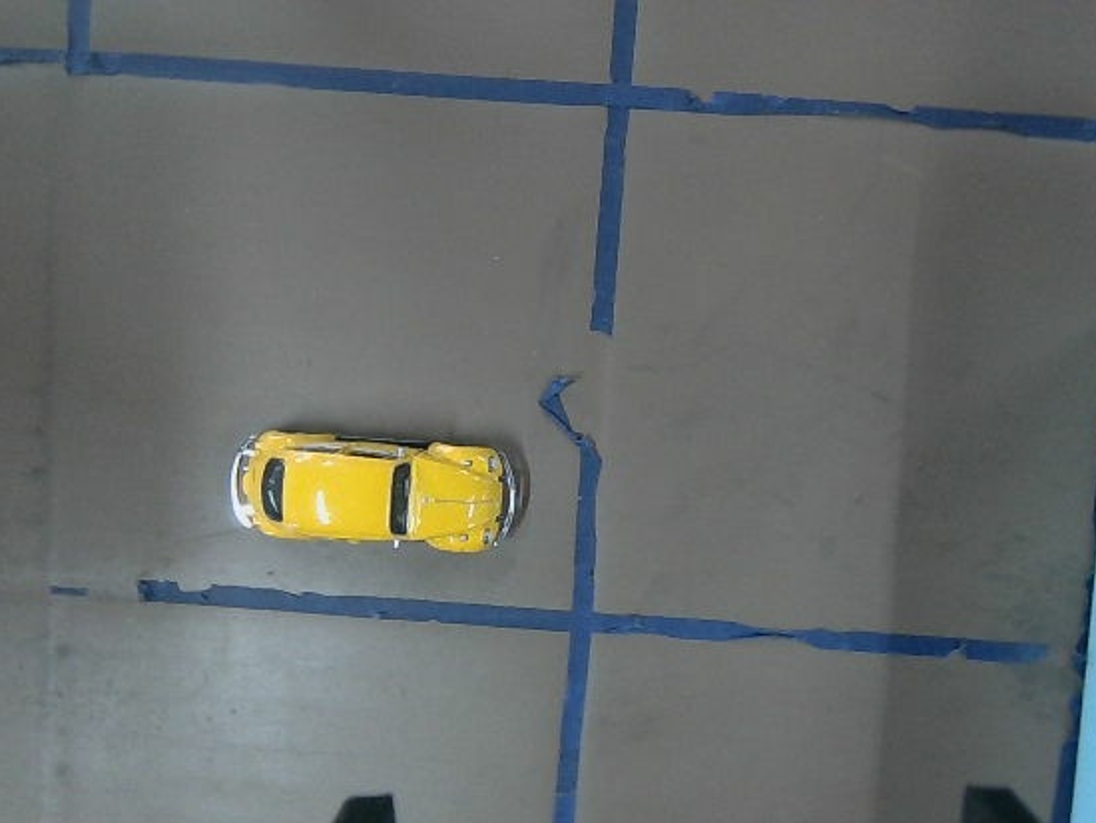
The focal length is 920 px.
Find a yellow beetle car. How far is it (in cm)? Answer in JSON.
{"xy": [295, 483], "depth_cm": 38.9}
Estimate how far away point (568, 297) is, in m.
0.420
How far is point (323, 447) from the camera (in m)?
0.403
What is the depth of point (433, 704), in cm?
44.0
